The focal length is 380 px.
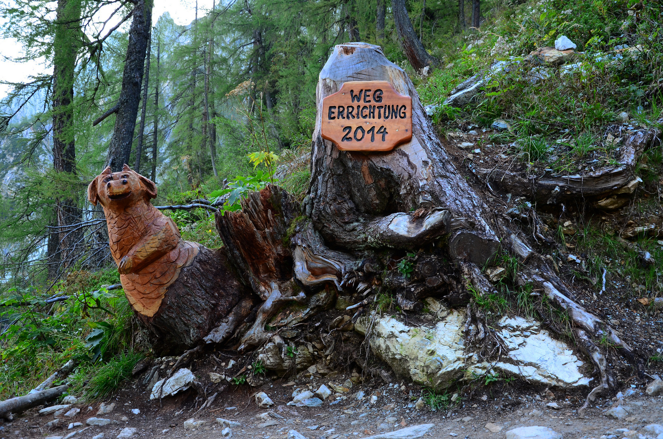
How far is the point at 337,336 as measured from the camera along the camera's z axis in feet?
11.1

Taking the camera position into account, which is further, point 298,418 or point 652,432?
point 298,418

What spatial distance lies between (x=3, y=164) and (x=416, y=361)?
17.2m

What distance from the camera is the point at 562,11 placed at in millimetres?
6211

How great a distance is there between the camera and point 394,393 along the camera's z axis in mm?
2863

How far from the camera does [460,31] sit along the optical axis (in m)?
11.8

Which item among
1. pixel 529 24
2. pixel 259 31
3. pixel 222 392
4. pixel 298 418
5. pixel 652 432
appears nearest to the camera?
pixel 652 432

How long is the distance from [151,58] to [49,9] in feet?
39.8

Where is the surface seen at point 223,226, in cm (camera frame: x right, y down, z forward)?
(-106, 7, 377)

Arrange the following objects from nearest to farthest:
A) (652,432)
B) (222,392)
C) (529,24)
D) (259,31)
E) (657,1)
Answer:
(652,432) → (222,392) → (657,1) → (529,24) → (259,31)

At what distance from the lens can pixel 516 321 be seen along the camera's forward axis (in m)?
2.86

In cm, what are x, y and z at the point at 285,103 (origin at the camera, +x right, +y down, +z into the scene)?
(-153, -385, 1262)

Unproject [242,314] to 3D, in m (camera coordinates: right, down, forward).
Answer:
(-0.88, 0.93, 3.74)

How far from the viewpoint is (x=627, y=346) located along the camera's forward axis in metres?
2.63

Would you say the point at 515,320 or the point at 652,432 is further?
the point at 515,320

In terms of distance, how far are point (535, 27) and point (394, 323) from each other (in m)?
6.07

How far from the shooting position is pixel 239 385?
11.0 feet

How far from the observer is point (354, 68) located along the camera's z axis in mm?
4062

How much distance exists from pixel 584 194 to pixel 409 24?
720 centimetres

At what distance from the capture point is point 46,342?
4.55 meters

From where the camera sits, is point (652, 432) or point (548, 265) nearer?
point (652, 432)

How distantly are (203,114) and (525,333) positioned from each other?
1444cm

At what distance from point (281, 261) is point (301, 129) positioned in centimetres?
647
